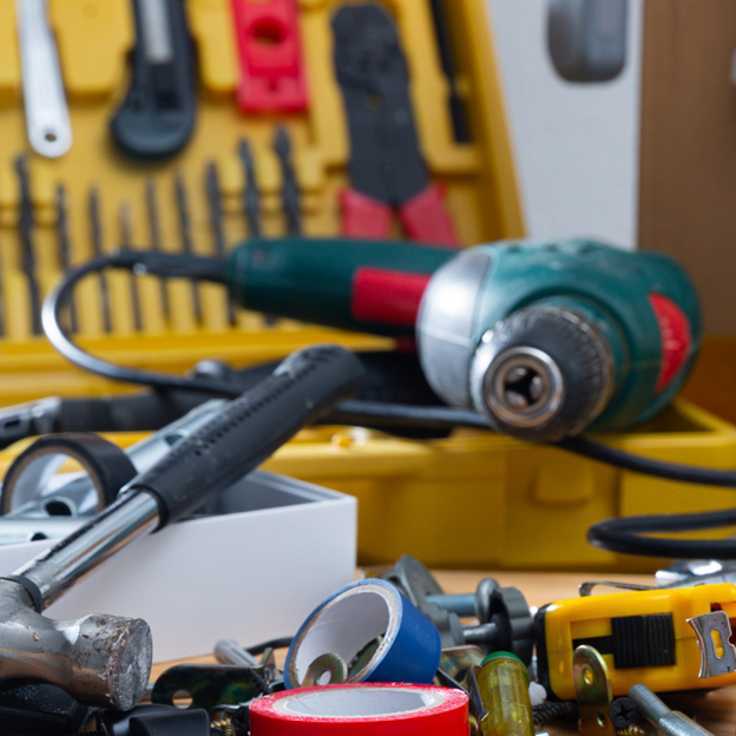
- Can you tell me which is farther away, the adjustable wrench at column 33, row 22 or the white plastic box at column 148, row 577?
= adjustable wrench
- What distance separates the black grip at column 251, row 429 from the white plastic box at column 148, row 577? Measure in cm.
= 6.6
- does the black grip at column 251, row 429 sit further than 50cm away from the lens
= Yes.
- Checking: how far is the point at column 181, row 54 from the adjustable wrench at column 33, row 22? Measure in cm.
= 8.0
- How far back from the lens is the point at column 601, row 0? Measure in cm.
= 92.4
- Which one is deeper in the image, the point at column 163, row 107 or the point at column 552, row 703?
= point at column 163, row 107
- Looking at this photo, what's the depth of the point at column 181, row 54? Measure in cm.
= 117.2
